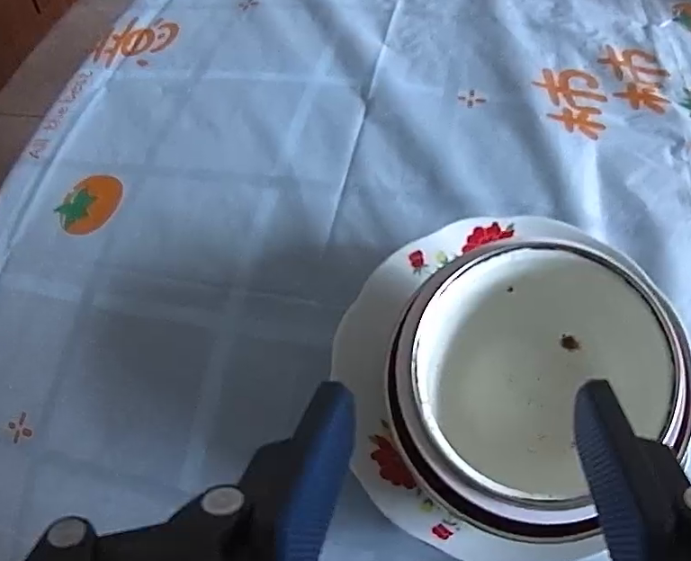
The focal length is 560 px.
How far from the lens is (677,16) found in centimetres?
44.2

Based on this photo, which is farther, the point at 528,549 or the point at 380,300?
the point at 380,300

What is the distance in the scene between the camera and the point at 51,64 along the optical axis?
181.8cm

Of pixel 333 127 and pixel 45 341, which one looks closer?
pixel 45 341

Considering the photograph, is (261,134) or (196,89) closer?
(261,134)

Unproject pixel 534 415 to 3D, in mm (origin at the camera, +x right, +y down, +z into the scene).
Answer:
(85, 64, 237)

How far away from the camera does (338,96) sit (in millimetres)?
403

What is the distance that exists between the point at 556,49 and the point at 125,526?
18.60 inches

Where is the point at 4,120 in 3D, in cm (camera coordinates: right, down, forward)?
(-129.5, -54.8, 169.0)

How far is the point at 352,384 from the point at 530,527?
10.6 cm

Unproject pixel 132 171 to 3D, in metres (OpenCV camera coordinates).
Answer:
(-0.162, -0.078, 0.386)

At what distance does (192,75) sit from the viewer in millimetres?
433

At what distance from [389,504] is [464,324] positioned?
87 millimetres

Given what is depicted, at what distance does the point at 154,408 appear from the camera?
0.297 meters

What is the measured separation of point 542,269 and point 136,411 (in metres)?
0.234

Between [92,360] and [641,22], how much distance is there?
21.52 inches

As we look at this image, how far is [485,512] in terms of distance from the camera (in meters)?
0.178

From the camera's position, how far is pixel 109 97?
17.01 inches

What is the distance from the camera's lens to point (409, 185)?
1.163 feet

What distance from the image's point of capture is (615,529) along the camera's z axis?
8.1cm

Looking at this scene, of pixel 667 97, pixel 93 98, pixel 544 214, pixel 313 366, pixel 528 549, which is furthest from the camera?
pixel 93 98

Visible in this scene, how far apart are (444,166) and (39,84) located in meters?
1.990

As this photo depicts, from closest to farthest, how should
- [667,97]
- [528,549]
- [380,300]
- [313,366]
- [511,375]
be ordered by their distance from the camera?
[528,549] → [511,375] → [380,300] → [313,366] → [667,97]
